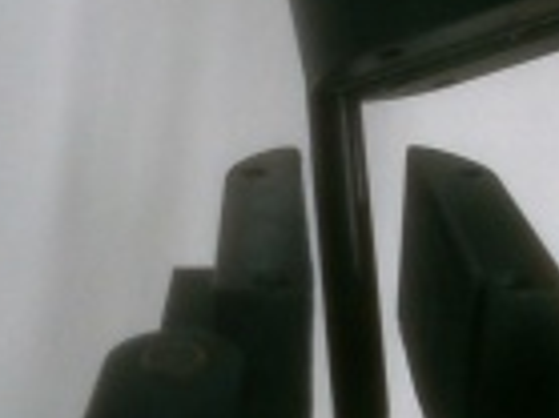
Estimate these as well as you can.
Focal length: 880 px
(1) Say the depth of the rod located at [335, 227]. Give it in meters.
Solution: 0.084 m
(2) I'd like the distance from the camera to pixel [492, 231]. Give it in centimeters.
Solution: 8.5 cm
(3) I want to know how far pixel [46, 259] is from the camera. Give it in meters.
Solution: 0.161 m
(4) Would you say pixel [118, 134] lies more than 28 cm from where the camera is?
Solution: No
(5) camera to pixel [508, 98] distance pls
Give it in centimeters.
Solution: 37.4 cm
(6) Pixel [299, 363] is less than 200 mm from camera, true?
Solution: Yes
